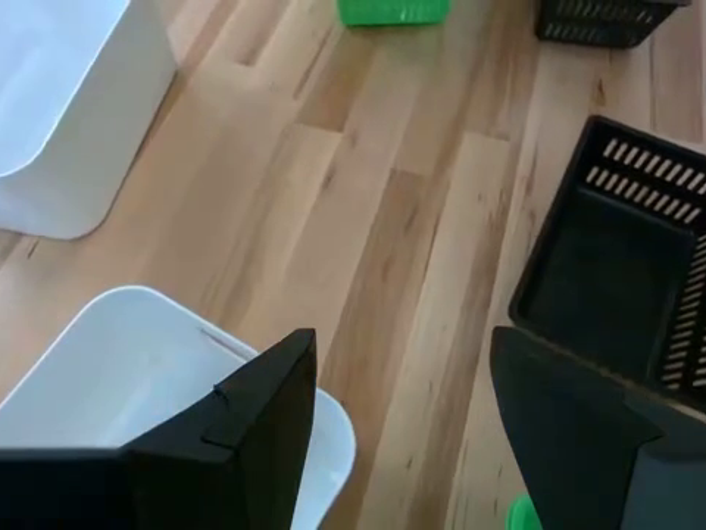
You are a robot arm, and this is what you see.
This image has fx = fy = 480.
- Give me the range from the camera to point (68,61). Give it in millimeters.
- 384 mm
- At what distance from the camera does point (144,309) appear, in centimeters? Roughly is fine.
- 23 cm
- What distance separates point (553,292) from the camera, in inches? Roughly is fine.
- 12 in
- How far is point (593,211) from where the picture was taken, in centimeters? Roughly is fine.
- 33 cm
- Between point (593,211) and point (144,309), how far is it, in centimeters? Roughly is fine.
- 29 cm
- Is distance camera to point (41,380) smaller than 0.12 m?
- no
